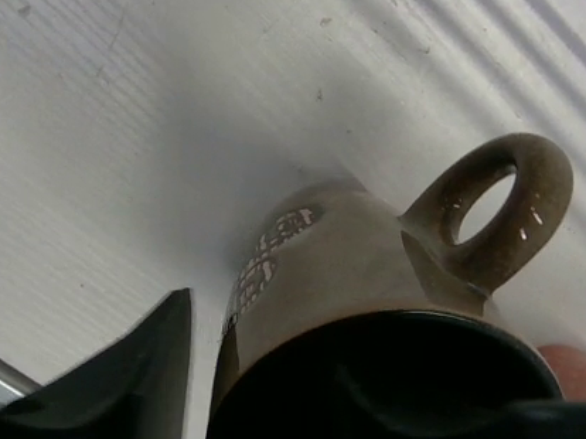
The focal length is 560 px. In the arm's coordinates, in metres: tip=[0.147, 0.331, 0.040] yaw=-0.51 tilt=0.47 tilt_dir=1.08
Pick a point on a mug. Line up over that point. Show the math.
Mug: pixel (361, 302)
Spot straight below the gripper: (239, 285)
Error right in the image ≈ 0.021 m
Error up in the image ≈ 0.026 m, after correcting for the viewing angle (in raw pixels, the point is below the landing spot)
Image right, in the arm's axes = (cos(yaw), sin(yaw)) = (cos(-0.51), sin(-0.51)) = (0.873, -0.488)
Image up, in the arm's axes = (-sin(yaw), cos(yaw)) = (0.488, 0.873)
Move = error right * image right + error up * image up = 0.021 * (0.873, -0.488) + 0.026 * (0.488, 0.873) = (0.031, 0.012) m
Goal = tip + move = (0.147, 0.331) + (0.031, 0.012) = (0.178, 0.343) m
Distance to move = sqrt(0.031^2 + 0.012^2) = 0.033 m
Lined up before moving (within 0.02 m)? 0.033 >= 0.02, so no
